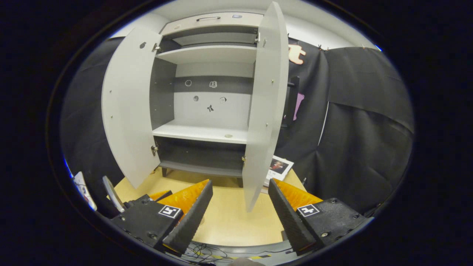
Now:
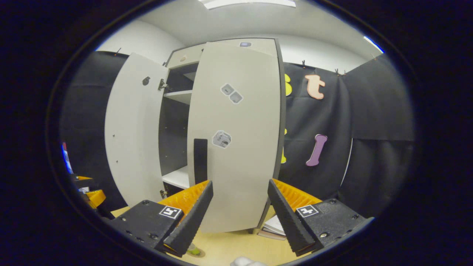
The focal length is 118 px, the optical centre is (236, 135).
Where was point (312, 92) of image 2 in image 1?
[292, 58]
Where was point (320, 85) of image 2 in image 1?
[300, 54]
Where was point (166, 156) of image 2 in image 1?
[155, 109]
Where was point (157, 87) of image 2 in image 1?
[151, 49]
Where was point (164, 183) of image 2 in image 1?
[154, 137]
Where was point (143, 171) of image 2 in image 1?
[136, 127]
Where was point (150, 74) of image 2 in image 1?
[147, 40]
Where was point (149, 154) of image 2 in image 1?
[141, 108]
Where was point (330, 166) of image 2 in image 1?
[308, 124]
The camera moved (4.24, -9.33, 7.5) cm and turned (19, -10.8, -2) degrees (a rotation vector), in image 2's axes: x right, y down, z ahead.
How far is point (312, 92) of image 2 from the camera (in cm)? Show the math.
Same point in image 1: (292, 58)
Lens distortion: too large to triangulate
Depth by eye: about 76.0 cm
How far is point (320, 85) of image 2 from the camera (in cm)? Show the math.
Same point in image 1: (300, 54)
Lens distortion: too large to triangulate
Depth by eye: about 73.0 cm
